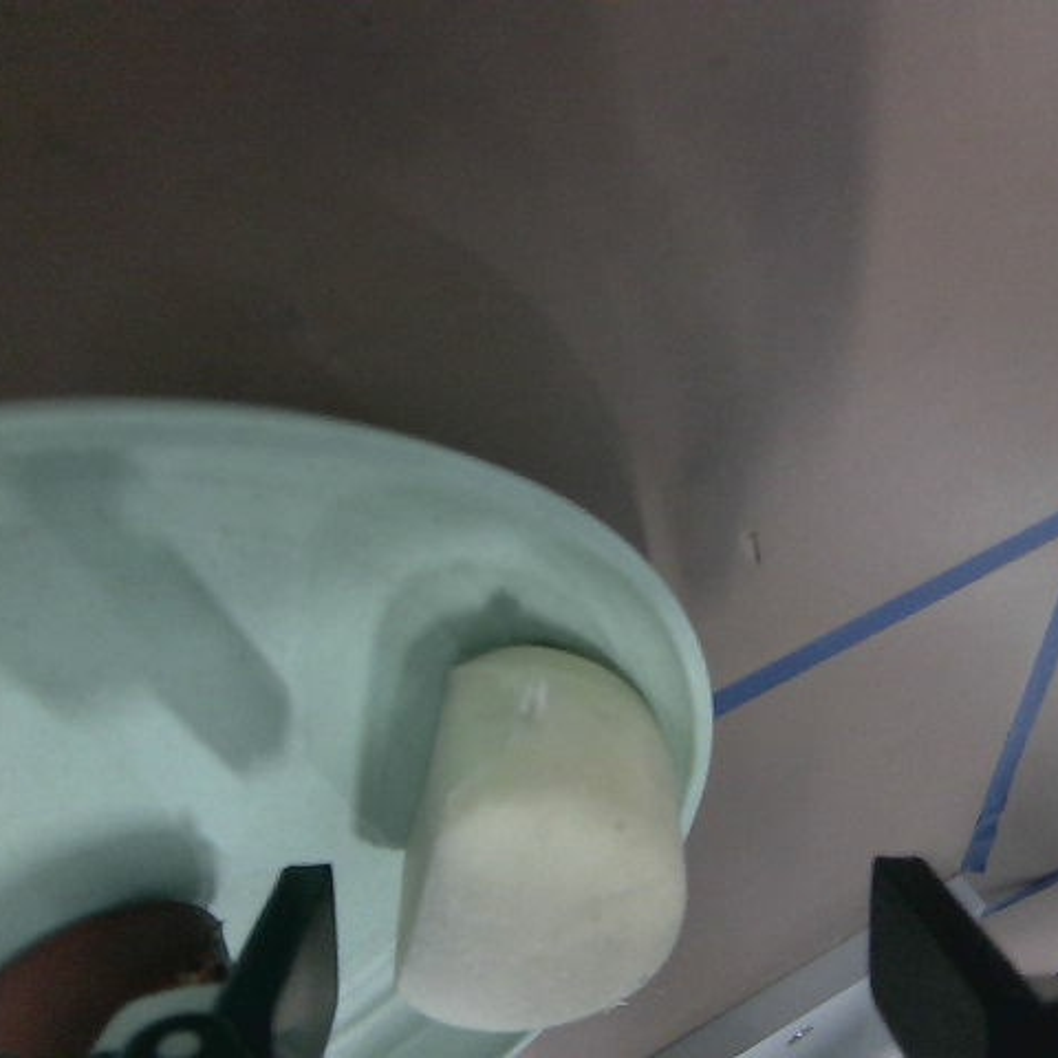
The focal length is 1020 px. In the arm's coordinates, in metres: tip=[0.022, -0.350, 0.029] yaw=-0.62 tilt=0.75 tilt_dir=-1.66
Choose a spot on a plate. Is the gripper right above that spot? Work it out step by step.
Plate: pixel (133, 649)
Where the gripper would land: (598, 898)
Gap right in the image ≈ -0.052 m
Gap up in the image ≈ 0.052 m
Image right, in the arm's axes = (cos(yaw), sin(yaw)) = (cos(-0.62), sin(-0.62)) = (0.814, -0.581)
Image up, in the arm's axes = (-sin(yaw), cos(yaw)) = (0.581, 0.814)
Move = gap right * image right + gap up * image up = -0.052 * (0.814, -0.581) + 0.052 * (0.581, 0.814) = (-0.012, 0.073) m
New position = tip + move = (0.022, -0.350) + (-0.012, 0.073) = (0.010, -0.277) m
Distance to move = sqrt((-0.012)^2 + 0.073^2) = 0.074 m
Lined up (within 0.02 m)? 0.074 >= 0.02, so no
